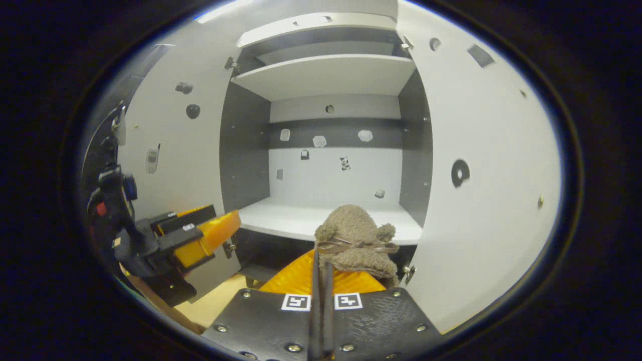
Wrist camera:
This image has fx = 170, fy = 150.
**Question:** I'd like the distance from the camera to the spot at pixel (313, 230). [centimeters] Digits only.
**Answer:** 34.1

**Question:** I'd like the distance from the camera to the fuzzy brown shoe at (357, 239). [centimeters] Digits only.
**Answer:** 12.3

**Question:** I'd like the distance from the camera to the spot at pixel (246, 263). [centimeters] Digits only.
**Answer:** 41.2

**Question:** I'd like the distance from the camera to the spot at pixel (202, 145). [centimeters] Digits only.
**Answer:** 28.2

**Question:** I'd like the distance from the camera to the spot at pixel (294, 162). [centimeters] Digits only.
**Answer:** 60.6

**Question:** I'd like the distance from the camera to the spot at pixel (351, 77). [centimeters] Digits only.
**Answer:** 36.8

